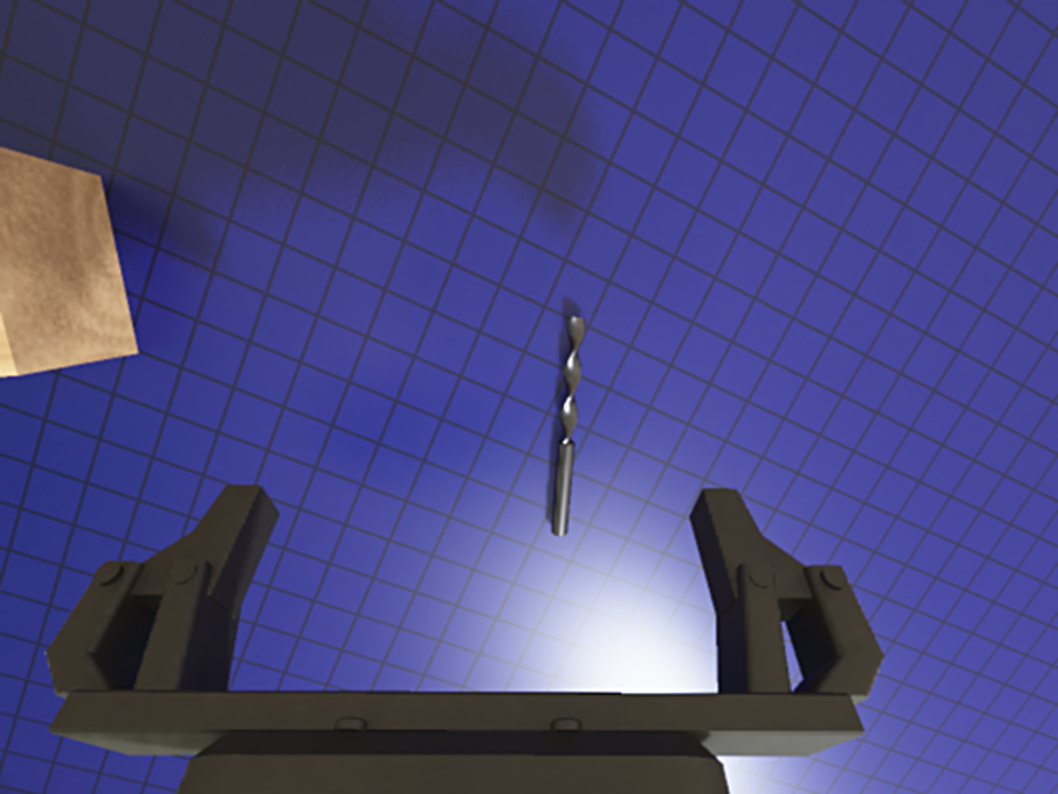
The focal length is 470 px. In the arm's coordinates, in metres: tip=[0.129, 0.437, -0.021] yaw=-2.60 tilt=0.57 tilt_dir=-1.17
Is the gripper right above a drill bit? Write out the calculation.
Drill bit: at (567, 427)
Where the gripper would land: (483, 433)
Offset right in the picture ≈ 0.030 m
Offset up in the picture ≈ 0.003 m
Picture right, in the arm's axes = (cos(yaw), sin(yaw)) = (cos(-2.60), sin(-2.60)) = (-0.857, -0.516)
Picture up, in the arm's axes = (-sin(yaw), cos(yaw)) = (0.516, -0.857)
Move = offset right × picture right + offset up × picture up = 0.030 × (-0.857, -0.516) + 0.003 × (0.516, -0.857) = (-0.024, -0.018) m
Target = tip + move = (0.129, 0.437) + (-0.024, -0.018) = (0.105, 0.419) m
Length of the move = √((-0.024)² + (-0.018)²) = 0.030 m
Lined up (within 0.02 m)? 0.030 ≥ 0.02, so no
